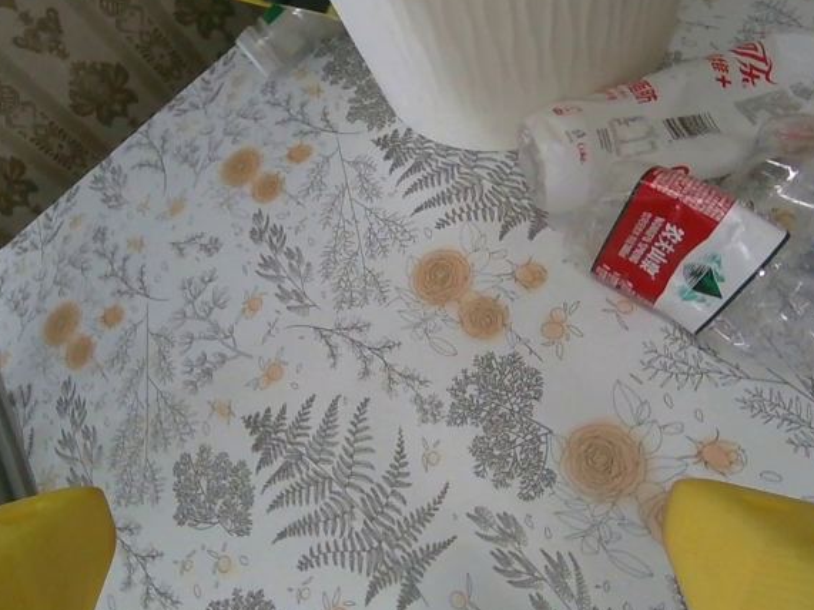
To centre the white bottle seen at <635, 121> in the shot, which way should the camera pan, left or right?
right

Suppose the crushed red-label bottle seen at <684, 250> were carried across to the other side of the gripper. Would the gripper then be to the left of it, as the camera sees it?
no

